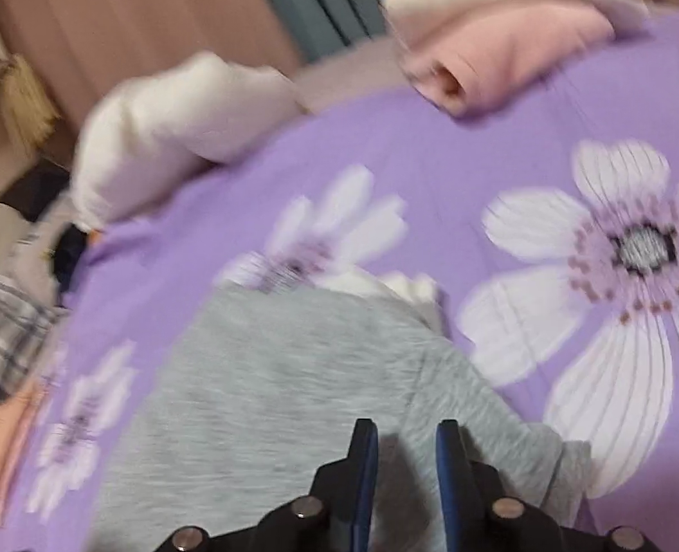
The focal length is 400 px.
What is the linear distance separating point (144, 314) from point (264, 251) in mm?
210

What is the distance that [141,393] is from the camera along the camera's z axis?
342 millimetres

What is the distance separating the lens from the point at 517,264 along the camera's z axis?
8.80 inches

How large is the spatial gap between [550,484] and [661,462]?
61 millimetres

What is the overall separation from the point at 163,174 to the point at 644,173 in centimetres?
59.1

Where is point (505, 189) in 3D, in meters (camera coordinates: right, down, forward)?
(0.124, -0.070, 0.282)

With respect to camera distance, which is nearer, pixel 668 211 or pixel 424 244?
pixel 668 211

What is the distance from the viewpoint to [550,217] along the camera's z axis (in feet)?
0.778

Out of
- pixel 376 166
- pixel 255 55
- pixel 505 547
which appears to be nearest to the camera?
pixel 505 547

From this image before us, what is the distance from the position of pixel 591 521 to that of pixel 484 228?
0.669ft

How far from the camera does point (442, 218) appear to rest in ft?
0.976

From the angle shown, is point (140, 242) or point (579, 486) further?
point (140, 242)

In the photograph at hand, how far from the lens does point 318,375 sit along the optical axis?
0.511 ft

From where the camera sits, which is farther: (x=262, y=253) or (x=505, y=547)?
(x=262, y=253)

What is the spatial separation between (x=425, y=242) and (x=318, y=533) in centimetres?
23.7

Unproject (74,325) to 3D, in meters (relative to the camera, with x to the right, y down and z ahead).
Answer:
(-0.461, 0.063, 0.568)

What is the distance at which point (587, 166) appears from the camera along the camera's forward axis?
0.253 m

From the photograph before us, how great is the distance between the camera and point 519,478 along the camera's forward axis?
0.096 metres

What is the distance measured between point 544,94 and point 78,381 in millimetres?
686

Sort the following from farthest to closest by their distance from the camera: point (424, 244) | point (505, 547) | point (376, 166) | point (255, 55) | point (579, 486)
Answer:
point (255, 55) → point (376, 166) → point (424, 244) → point (579, 486) → point (505, 547)

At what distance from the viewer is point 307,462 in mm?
136

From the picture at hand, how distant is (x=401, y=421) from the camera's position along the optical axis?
12.6 cm

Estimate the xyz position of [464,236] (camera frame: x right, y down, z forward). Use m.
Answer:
(0.087, -0.029, 0.268)
